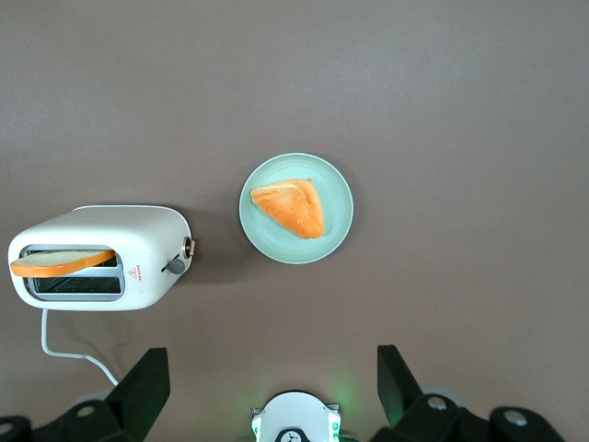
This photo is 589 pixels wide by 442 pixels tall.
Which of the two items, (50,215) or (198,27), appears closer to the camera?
(198,27)

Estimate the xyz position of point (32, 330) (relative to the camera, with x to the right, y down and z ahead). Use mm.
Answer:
(-541, 221, 714)

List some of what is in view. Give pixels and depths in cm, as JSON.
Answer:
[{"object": "green plate", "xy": [342, 197], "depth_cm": 62.2}, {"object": "toaster button", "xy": [176, 265], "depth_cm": 53.2}, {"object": "cream-white toaster", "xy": [139, 241], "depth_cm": 50.0}]

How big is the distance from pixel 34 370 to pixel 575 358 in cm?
111.5

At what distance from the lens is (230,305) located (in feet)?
2.270

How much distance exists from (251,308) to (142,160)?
1.120 feet

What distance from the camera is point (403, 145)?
0.610m

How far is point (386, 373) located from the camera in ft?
0.401

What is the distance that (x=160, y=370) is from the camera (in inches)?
5.15

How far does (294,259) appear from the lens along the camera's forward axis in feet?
2.110

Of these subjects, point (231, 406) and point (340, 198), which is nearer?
point (340, 198)

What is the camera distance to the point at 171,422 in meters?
0.765

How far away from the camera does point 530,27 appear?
561 mm

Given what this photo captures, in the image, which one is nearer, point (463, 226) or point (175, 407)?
point (463, 226)

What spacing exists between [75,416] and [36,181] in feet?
2.290

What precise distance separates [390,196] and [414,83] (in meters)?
0.193

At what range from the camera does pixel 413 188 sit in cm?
62.8

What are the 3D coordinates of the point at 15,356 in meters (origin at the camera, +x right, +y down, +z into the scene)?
(-0.589, 0.281, 0.730)
